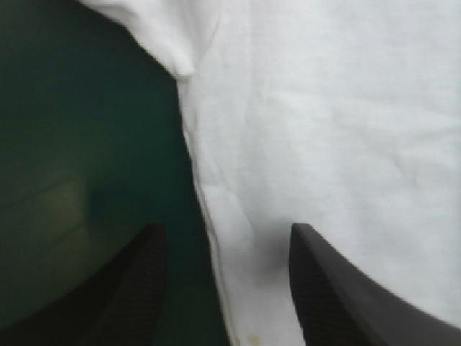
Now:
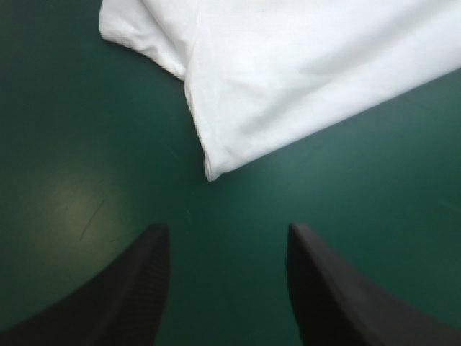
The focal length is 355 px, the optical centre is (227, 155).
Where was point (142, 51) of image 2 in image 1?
out of view
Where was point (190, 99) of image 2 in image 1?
out of view
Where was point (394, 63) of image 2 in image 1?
out of view
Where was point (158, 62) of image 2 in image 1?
out of view
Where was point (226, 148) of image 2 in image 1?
out of view
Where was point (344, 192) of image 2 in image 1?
out of view
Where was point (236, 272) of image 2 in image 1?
out of view
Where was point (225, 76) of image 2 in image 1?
out of view
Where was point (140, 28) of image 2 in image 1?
out of view
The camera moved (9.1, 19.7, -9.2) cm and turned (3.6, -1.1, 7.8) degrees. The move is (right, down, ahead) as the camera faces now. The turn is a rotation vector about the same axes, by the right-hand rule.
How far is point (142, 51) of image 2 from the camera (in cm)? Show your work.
Match in image 1: out of view, so can't triangulate
Depth by eye ≈ 23.3 cm
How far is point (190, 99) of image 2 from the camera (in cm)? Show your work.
Match in image 1: out of view, so can't triangulate
Depth by eye ≈ 22.9 cm
